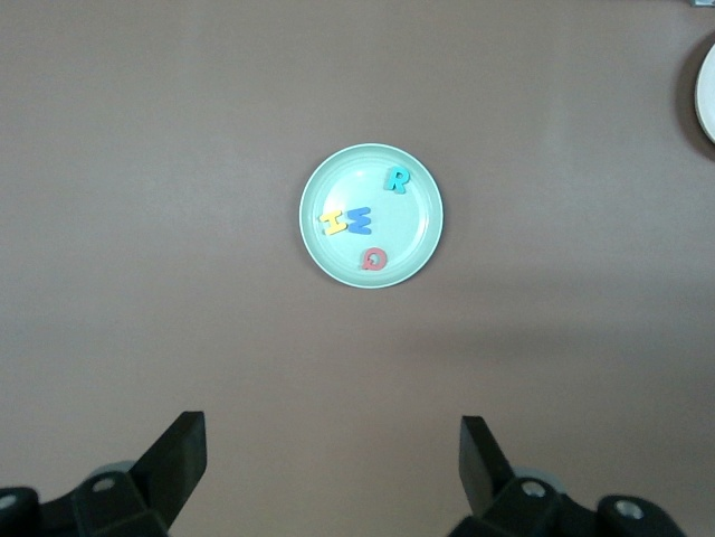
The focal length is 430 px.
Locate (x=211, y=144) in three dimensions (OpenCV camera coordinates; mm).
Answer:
(-215, -185, 622)

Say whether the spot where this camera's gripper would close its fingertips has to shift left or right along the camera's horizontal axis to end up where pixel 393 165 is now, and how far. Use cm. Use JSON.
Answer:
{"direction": "right", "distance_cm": 5.6}

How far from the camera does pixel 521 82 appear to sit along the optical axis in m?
0.609

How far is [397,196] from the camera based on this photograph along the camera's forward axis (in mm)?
619

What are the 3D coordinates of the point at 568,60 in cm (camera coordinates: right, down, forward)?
(29.2, -29.9, 60.6)

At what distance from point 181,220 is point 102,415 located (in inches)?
12.91

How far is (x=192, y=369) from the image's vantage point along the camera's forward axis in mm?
655

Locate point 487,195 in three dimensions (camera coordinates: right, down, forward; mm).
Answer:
(183, -113, 624)

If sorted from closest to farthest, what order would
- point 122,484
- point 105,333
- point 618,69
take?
point 122,484 → point 618,69 → point 105,333

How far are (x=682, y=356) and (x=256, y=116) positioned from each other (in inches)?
28.44

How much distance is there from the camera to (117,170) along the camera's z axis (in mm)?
627

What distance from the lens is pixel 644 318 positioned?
640mm

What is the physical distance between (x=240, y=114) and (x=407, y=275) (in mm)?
331

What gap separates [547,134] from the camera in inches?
24.22

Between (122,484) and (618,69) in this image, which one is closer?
(122,484)

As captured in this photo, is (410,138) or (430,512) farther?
(430,512)

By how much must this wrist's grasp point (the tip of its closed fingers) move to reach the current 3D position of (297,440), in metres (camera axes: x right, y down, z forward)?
(-0.087, 0.194, 0.500)

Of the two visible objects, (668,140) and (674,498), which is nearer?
(668,140)

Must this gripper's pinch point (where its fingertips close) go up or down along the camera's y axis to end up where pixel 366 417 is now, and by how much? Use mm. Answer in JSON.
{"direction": "down", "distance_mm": 158}

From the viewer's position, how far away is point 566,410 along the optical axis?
0.654 metres

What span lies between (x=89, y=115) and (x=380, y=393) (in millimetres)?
588

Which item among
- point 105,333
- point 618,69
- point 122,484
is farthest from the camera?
point 105,333

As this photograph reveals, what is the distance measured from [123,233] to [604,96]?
0.724 m

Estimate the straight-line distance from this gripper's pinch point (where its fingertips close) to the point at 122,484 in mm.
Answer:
77

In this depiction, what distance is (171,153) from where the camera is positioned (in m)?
0.624

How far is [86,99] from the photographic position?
618 mm

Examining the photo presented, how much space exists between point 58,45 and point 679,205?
0.921 m
